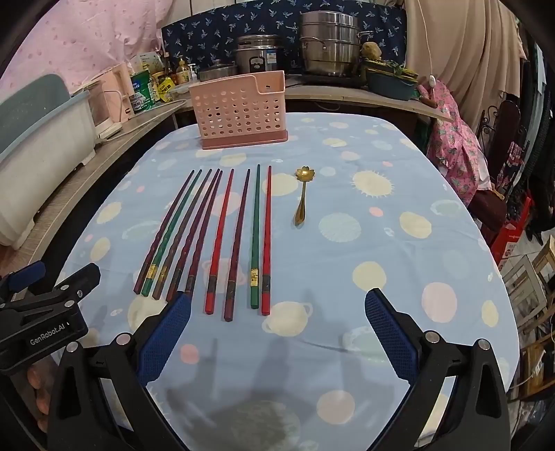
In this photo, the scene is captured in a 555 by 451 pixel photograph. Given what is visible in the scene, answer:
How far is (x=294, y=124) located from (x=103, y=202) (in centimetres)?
48.9

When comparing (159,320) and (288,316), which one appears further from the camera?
(288,316)

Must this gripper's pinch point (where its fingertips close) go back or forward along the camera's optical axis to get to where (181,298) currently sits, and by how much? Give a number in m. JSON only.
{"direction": "back", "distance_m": 0.031}

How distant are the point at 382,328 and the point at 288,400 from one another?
10.1 cm

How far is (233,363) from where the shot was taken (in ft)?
0.498

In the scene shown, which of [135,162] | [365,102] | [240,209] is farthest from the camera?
[365,102]

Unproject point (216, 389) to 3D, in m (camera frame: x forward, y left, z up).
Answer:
(0.136, 0.051, -0.128)

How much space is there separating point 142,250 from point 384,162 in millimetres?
407

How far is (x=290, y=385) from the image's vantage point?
13.7 centimetres

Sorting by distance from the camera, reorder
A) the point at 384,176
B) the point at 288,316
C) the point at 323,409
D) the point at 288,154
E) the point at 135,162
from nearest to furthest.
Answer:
the point at 323,409, the point at 288,316, the point at 384,176, the point at 288,154, the point at 135,162

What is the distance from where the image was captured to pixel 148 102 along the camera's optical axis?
68.3 cm

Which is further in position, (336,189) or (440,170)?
(440,170)

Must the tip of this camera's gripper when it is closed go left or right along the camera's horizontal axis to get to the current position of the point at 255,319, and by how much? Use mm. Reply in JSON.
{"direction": "left", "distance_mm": 22}

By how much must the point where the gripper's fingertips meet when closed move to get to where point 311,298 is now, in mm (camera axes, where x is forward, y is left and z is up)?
(58, -28, -23)

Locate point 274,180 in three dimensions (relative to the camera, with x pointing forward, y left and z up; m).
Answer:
(0.312, 0.007, 0.077)

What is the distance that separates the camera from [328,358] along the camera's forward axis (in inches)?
5.88

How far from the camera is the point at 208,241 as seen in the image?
0.242 meters

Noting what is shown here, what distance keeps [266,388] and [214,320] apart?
0.077 m

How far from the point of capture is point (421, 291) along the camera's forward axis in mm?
176

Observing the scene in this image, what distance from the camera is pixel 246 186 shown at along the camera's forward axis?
0.306 metres

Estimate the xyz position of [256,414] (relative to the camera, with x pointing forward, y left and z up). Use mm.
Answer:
(121, 18, -140)

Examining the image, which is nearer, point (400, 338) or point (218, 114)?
point (400, 338)

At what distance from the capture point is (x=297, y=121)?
0.488 meters

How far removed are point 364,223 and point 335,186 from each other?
78 millimetres

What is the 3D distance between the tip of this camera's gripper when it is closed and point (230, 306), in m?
0.077

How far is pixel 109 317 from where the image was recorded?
0.578 feet

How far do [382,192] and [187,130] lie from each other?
21.47 inches
